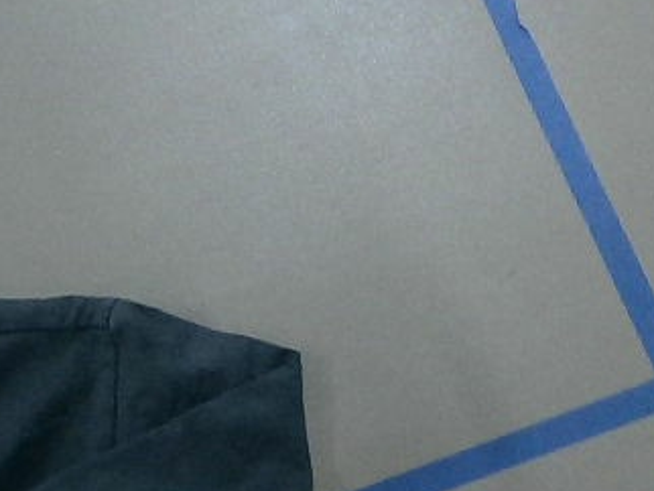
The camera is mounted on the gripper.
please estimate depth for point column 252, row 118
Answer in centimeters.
33.1 centimeters.
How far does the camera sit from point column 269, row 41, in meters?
0.338 meters.
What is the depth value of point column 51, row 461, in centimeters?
30.0 centimeters.
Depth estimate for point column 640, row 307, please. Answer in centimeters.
31.2 centimeters.
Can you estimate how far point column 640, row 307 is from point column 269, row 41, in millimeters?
154 millimeters.
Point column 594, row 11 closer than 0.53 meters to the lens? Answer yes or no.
Yes.
